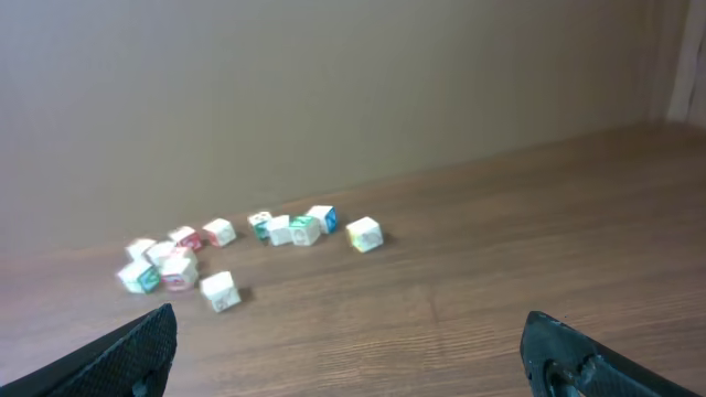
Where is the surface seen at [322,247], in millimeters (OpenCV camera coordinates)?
(-36, 67, 481)

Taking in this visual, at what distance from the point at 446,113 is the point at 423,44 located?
0.377 ft

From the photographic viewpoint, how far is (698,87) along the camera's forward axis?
0.547 m

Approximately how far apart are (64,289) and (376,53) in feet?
1.965

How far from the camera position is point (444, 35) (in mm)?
537

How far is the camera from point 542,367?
3.35 inches

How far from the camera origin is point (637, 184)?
44.6 centimetres

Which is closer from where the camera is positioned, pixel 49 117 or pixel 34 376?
pixel 34 376

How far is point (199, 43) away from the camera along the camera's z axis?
528mm

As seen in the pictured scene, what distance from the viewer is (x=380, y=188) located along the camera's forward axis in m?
0.609

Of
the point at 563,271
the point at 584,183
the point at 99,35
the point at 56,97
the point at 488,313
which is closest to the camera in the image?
the point at 488,313

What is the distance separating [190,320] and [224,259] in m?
0.117

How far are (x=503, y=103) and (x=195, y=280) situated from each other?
1.779 ft

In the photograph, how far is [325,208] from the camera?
515 mm

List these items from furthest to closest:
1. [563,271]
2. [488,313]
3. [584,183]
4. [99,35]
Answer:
[99,35], [584,183], [563,271], [488,313]

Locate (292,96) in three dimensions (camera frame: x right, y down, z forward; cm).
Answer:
(-9.0, -16.0, 56.8)

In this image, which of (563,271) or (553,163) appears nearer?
(563,271)

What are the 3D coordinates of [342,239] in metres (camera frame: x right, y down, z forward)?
(-0.010, 0.058, 0.487)

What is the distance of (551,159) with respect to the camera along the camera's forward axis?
1.833 feet

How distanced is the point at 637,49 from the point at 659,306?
0.462m

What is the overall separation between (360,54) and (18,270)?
72.1 cm

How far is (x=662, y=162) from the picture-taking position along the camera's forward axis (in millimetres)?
480

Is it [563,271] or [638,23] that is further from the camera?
[638,23]
